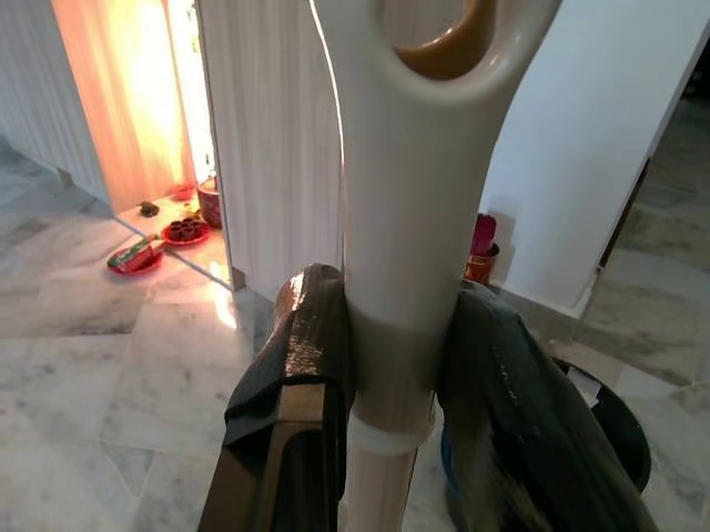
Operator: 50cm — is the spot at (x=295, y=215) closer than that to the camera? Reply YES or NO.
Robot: NO
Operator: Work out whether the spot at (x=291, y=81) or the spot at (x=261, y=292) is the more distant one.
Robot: the spot at (x=261, y=292)
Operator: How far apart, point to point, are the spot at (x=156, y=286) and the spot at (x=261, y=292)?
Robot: 32.8cm
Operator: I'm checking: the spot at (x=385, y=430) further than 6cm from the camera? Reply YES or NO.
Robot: YES
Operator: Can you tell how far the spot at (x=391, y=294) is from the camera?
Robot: 7.5cm
